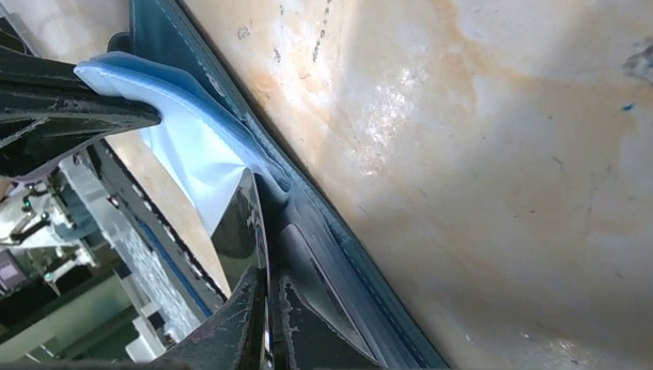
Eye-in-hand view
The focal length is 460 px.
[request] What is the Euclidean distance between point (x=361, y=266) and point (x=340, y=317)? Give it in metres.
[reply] Straight line: 0.019 m.
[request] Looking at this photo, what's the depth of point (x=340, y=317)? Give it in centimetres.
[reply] The depth is 13.0 cm.
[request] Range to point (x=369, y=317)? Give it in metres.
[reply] It's 0.123 m away.
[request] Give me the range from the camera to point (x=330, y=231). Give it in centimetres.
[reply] It's about 12.4 cm away.
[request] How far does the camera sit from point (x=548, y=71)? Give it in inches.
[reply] Around 2.4 in.
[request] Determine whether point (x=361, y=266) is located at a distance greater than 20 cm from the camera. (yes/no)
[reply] no
